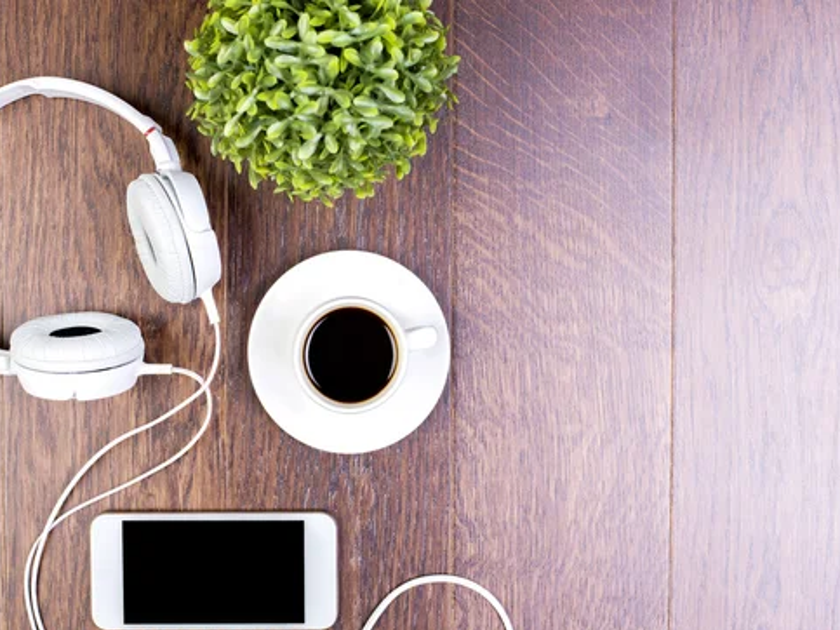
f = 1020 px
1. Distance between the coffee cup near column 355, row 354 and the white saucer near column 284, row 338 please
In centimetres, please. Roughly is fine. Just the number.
5
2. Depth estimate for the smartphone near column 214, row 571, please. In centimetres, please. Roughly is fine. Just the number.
59
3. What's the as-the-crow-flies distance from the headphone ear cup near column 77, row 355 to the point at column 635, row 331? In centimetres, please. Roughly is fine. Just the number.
31
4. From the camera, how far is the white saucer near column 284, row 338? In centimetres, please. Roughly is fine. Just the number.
58
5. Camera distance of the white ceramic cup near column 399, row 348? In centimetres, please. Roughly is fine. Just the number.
56
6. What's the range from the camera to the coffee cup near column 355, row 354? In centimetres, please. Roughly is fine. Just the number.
56
